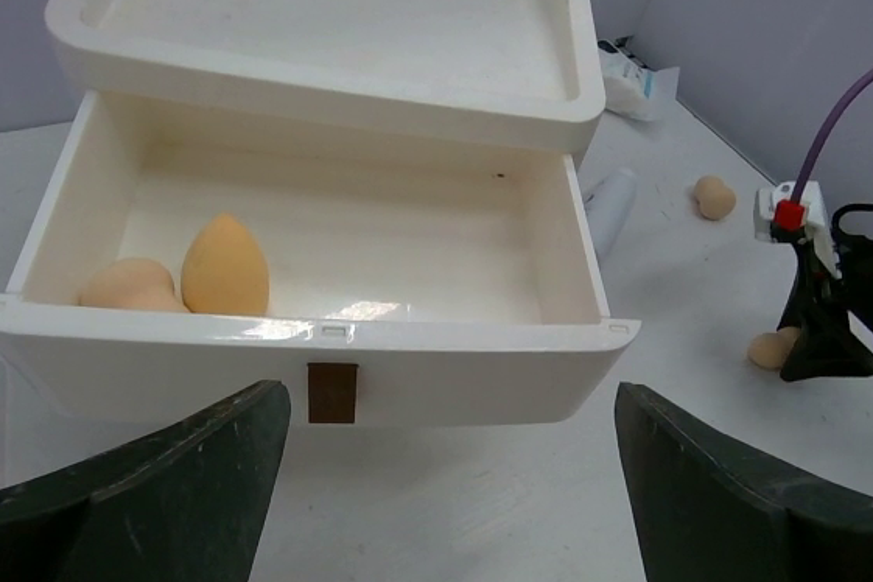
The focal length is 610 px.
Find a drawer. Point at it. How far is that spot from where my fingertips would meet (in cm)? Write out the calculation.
Where the fingertips would meet: at (448, 397), depth: about 14.9 cm
Drawer: at (375, 229), depth: about 35.9 cm
Forward = object depth - fingertip depth = 35.9 - 14.9 = 21.0 cm
Right of the fingertips: about -5.0 cm
Down from the fingertips: about -7.5 cm
Total distance = sqrt(forward^2 + right^2 + down^2) = sqrt(21.0^2 + (-5.0)^2 + (-7.5)^2) = 22.9 cm
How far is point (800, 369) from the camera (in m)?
0.528
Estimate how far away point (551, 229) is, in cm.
34.0
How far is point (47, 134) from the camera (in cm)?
56.6
